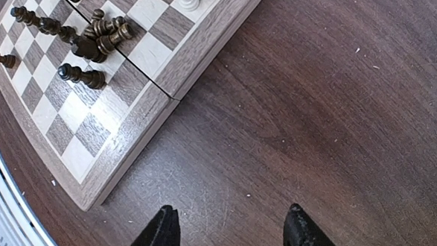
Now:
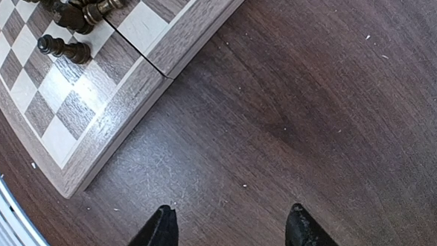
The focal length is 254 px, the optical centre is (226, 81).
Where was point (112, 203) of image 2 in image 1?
[127, 216]
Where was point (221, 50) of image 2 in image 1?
[221, 72]
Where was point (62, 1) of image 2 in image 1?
[78, 33]
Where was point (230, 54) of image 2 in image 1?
[229, 76]
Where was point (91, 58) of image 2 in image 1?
[106, 84]
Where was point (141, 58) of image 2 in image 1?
[150, 82]
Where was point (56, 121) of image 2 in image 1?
[75, 141]
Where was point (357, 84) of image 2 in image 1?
[350, 95]
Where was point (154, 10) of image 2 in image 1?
[159, 39]
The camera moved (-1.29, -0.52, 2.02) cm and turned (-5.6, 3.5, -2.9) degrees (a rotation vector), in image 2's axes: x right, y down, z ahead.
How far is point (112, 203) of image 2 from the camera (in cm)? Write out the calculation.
Match in image 1: (127, 216)
Lens distortion: too large to triangulate
Estimated depth ≈ 19.4 cm
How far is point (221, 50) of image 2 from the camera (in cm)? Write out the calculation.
Match in image 1: (221, 72)
Lens distortion: small
Corrected for the turn = (221, 72) rotated by (5.6, -3.5, 2.9) degrees = (206, 46)
Disparity in x = 206 - 221 = -15 px
Pixels from centre = 206 - 226 = -20 px
Depth = (focal length × move right - pixels from centre × move ahead) / disparity = (254 × (-1.29) - (-20) × 2.02) / (-15) = (-327.66 - (-40.4)) / (-15) = -287.26 / (-15) = 19.2 cm
